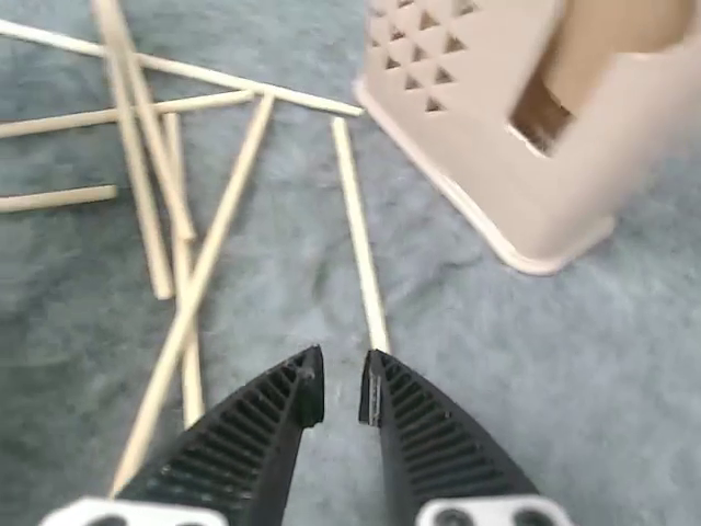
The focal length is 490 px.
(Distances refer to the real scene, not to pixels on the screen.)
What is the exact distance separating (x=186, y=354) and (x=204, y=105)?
12.1 cm

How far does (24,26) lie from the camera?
0.783ft

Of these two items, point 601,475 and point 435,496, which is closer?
point 435,496

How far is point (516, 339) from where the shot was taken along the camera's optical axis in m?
0.205

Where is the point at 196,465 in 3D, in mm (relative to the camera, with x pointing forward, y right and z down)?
(83, -27, 34)

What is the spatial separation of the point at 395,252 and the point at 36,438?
5.75 inches

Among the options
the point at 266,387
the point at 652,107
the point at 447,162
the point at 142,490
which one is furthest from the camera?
the point at 447,162

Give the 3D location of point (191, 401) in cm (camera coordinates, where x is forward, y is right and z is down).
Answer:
(17.1, -5.9, 4.8)

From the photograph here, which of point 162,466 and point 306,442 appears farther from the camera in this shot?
point 306,442

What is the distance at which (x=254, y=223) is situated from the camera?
0.688ft

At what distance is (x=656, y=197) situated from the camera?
0.250 meters

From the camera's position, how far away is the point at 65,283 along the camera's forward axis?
0.611 feet

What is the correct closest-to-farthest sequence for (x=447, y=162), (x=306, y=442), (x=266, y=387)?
(x=266, y=387) → (x=306, y=442) → (x=447, y=162)

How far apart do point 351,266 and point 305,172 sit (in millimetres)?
51

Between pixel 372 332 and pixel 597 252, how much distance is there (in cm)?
11.5

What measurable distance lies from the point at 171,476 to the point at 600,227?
21.9 centimetres

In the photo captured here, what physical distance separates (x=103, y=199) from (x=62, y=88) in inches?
2.58

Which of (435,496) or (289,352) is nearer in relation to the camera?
(435,496)

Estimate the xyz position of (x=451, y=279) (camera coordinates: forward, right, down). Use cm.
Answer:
(21.2, 3.9, 0.7)

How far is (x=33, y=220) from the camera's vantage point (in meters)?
0.196

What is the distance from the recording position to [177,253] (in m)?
0.194

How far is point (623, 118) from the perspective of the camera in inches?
6.15

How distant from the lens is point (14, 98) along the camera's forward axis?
0.220m
